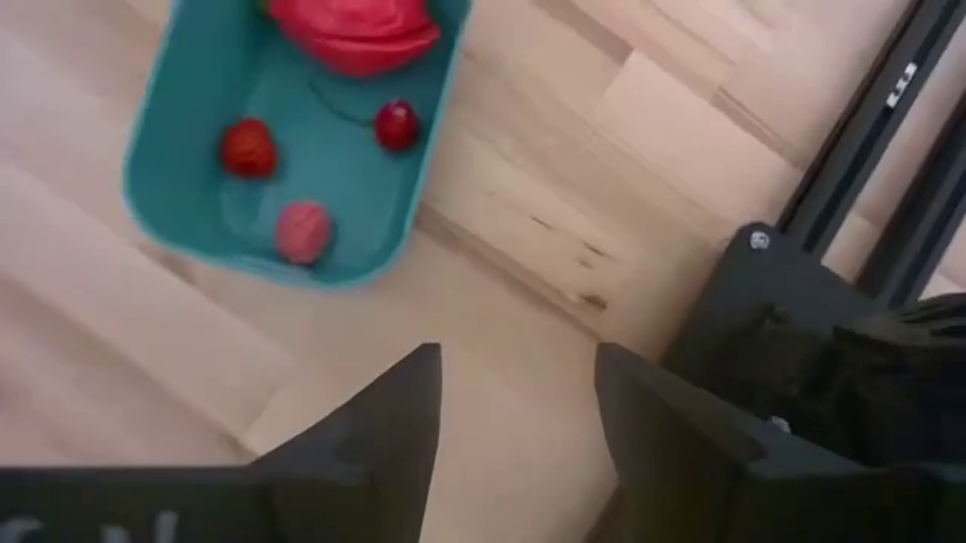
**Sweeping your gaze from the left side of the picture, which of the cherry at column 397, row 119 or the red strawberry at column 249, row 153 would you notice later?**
The cherry

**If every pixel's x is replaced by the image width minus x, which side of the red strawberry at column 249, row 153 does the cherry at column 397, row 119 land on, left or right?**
Left

